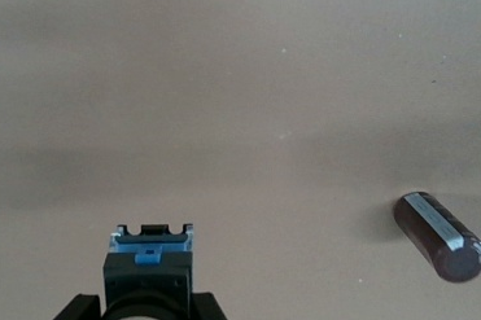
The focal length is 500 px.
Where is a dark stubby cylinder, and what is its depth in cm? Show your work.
Pixel: (453, 249)
Opposite edges: (400, 198), (477, 275)
Span in the image = √((477 - 400)² + (275 - 198)²) = 109 px
Physical span ≈ 6.5 cm
Depth = focal length · physical span / span in the image = 500 · 6.5 / 109 = 29.8 cm
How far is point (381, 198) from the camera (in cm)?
33.1
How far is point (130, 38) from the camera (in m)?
0.31
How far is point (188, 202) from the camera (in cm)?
34.3
